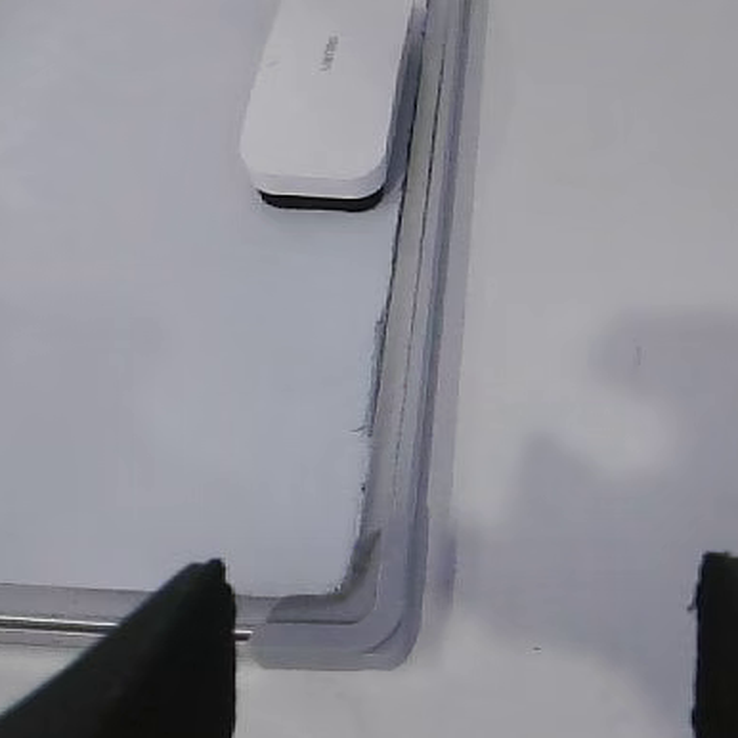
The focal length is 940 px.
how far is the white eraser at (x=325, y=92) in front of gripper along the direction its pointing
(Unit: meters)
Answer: Approx. 0.329 m
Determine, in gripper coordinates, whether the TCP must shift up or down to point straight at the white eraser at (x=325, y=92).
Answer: Up
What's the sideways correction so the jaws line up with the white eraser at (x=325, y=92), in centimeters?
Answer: Left: 5.1 cm
